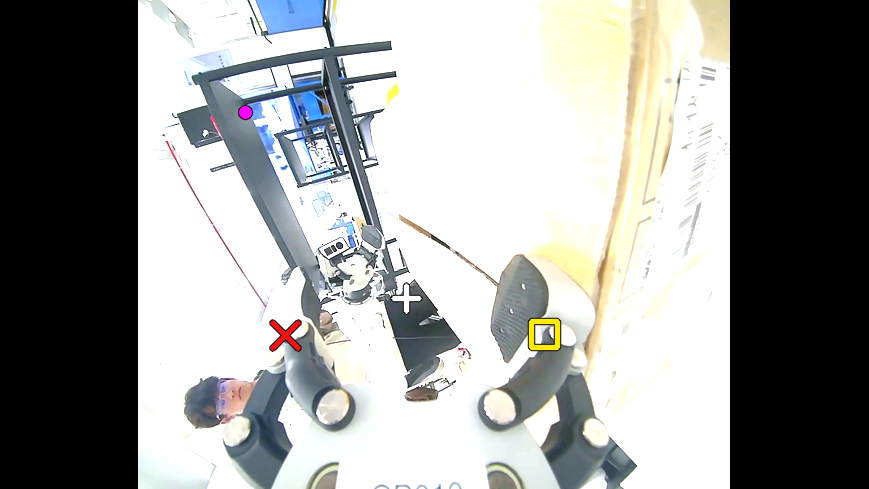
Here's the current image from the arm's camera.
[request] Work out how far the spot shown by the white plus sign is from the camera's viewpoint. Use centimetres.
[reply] 102.7
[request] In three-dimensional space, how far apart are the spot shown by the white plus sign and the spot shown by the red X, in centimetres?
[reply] 97.8
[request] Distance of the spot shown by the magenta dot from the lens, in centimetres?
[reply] 72.9
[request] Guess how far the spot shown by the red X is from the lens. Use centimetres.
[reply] 7.6
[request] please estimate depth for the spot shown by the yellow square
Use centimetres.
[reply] 7.0
